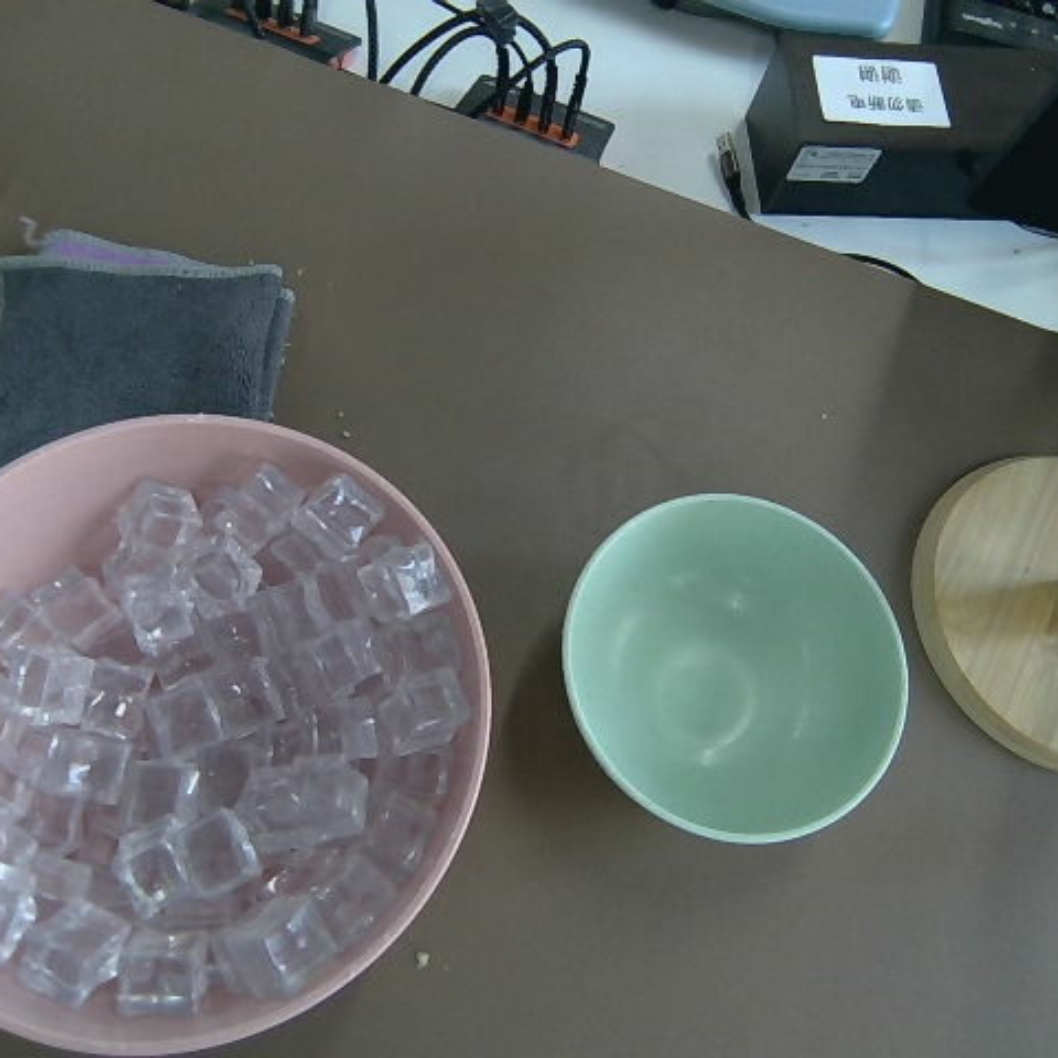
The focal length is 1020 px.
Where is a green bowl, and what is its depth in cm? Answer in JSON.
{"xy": [732, 644], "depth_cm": 43.2}
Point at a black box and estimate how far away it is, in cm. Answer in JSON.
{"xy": [889, 170], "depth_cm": 62.4}
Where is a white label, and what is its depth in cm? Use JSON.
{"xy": [860, 89], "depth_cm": 61.5}
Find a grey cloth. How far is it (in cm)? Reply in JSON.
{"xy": [95, 342], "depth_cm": 45.1}
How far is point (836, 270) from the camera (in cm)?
52.3
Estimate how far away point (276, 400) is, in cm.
46.2
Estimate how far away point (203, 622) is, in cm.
37.3
